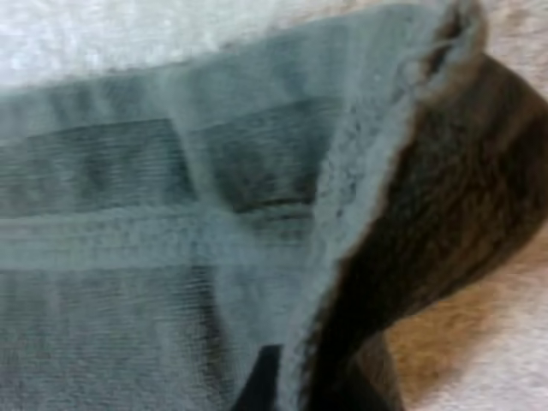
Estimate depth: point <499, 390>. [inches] 8.2
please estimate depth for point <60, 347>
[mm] 180
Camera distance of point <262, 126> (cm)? 15.5
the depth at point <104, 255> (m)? 0.171
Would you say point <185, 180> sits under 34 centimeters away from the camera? yep
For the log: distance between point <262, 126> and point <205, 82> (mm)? 22
